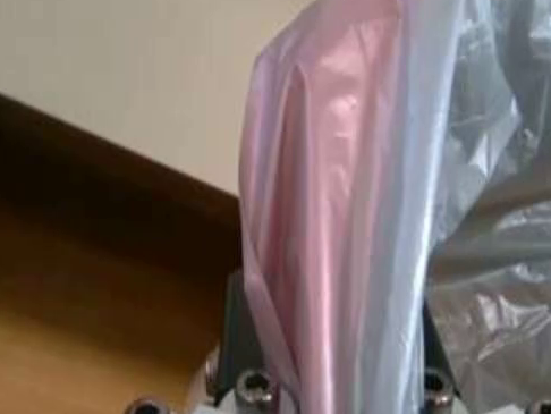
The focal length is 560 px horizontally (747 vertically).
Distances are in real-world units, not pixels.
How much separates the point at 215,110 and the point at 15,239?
1.018 feet

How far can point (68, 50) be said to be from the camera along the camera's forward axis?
0.286 m

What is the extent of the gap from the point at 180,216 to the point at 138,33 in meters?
0.396

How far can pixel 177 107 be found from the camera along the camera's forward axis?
0.308m

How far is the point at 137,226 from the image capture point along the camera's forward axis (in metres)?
0.622

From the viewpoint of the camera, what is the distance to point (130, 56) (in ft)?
0.958

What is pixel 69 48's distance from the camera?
0.286 meters

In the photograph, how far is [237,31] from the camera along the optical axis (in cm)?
29.1

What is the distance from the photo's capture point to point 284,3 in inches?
11.32

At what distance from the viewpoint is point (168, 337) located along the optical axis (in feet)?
1.772

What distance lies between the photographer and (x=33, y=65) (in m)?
0.288

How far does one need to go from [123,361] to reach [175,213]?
0.662 feet

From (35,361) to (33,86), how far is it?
0.227m

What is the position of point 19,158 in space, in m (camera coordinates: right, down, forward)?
(-0.280, -0.040, 0.602)

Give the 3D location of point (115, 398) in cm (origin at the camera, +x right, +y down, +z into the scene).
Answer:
(-13.8, 12.4, 46.7)

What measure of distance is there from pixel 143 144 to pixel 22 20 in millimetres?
78

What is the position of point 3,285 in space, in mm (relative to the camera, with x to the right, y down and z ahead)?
(-243, 53, 485)

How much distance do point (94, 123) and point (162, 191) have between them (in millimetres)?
380
